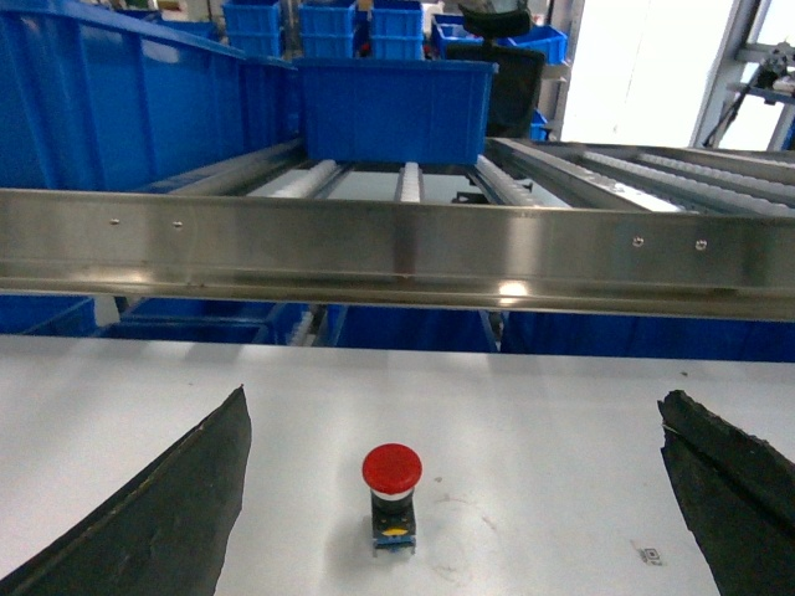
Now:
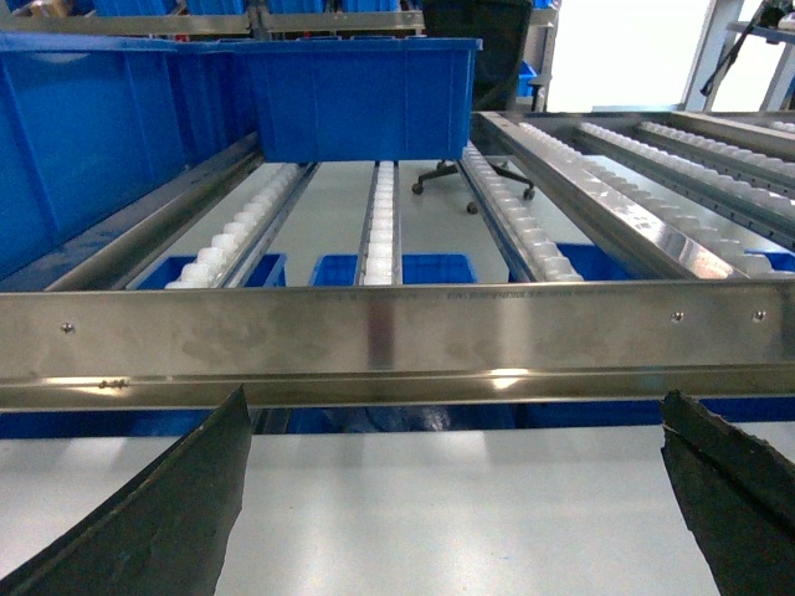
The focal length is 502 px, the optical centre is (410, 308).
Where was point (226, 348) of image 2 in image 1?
[294, 247]
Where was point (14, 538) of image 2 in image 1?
[112, 398]
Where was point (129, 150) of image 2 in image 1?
[206, 131]
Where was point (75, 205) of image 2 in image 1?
[168, 161]
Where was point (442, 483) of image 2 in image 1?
[451, 382]
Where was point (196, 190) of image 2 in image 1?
[256, 168]
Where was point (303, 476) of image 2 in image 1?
[339, 372]
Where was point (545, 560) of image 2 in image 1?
[532, 432]
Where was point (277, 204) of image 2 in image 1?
[320, 183]
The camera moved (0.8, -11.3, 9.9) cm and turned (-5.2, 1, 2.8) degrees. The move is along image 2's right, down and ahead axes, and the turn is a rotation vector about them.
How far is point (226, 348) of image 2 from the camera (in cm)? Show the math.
Same point in image 1: (294, 247)
Lens distortion: small
With the camera's turn undone = (294, 247) rotated by (5.2, -1, -2.8) degrees = (279, 206)
Disparity in y = 206 - 348 = -142 px
Pixels from centre = 206 - 308 = -102 px
Depth = (focal length * move down - pixels from centre * move ahead) / disparity = (502 * (-11.3) - (-102) * 9.9) / (-142) = (-5672.6 - (-1009.8)) / (-142) = -4662.8 / (-142) = 32.8 cm
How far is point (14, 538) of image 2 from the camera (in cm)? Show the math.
Same point in image 1: (112, 398)
Lens distortion: small
With the camera's turn undone = (112, 398) rotated by (5.2, -1, -2.8) degrees = (108, 367)
Disparity in y = 367 - 538 = -171 px
Pixels from centre = 367 - 308 = 59 px
Depth = (focal length * move down - pixels from centre * move ahead) / disparity = (502 * (-11.3) - 59 * 9.9) / (-171) = (-5672.6 - 584.1) / (-171) = -6256.7 / (-171) = 36.6 cm
